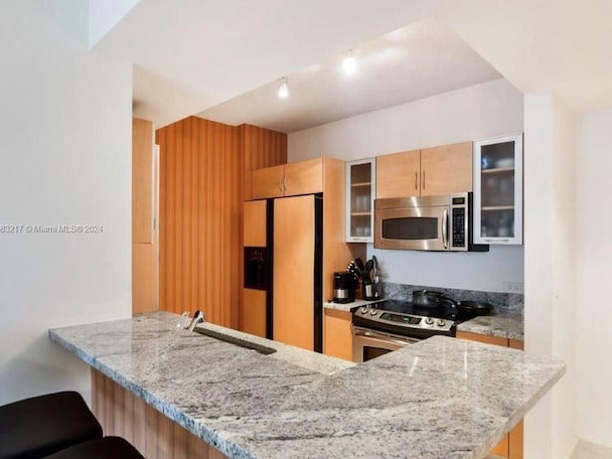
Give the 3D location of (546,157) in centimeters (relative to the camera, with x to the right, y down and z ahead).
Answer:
(126, -38, 208)

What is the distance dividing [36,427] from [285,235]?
253 centimetres

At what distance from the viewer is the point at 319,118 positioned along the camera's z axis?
12.5ft

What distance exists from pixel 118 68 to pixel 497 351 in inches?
76.9

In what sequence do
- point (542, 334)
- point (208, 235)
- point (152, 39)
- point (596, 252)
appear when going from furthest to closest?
point (208, 235), point (596, 252), point (542, 334), point (152, 39)

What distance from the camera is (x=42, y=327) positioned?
1.60 m

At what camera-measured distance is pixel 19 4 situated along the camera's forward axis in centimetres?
157

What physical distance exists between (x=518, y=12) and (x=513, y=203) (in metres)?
1.53

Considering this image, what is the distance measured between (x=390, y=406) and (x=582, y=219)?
2380 millimetres

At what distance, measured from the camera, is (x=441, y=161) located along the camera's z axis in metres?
2.91

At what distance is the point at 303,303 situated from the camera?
339 cm

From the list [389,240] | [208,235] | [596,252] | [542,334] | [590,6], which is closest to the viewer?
[590,6]

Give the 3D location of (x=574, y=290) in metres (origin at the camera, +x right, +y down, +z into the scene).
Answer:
(1.71, 0.39, 2.53)

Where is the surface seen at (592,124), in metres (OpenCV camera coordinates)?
(1.82, -0.67, 2.52)

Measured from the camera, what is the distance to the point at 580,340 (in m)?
2.57

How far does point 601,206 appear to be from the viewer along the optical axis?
2492 mm

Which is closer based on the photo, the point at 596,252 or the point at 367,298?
the point at 596,252

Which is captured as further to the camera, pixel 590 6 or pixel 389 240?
pixel 389 240

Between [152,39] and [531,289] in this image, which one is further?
[531,289]

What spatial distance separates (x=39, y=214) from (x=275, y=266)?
2.24 meters

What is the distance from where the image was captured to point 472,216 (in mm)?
2774

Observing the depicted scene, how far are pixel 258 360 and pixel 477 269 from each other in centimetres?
235

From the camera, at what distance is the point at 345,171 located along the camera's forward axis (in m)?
3.55
